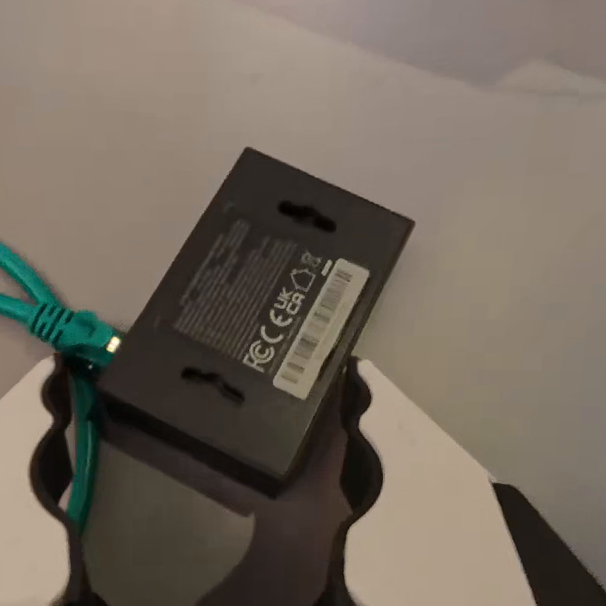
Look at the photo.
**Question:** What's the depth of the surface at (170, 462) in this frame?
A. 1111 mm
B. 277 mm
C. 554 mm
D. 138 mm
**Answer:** D

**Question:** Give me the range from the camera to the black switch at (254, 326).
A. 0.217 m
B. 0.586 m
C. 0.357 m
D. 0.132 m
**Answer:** D

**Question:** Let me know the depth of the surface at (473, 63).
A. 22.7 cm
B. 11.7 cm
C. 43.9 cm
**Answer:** A

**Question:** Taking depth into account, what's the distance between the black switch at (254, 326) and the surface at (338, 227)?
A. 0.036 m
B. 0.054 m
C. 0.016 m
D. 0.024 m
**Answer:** A

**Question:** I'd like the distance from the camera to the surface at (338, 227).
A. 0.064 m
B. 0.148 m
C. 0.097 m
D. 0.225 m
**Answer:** B

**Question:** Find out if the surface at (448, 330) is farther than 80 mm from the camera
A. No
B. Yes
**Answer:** B

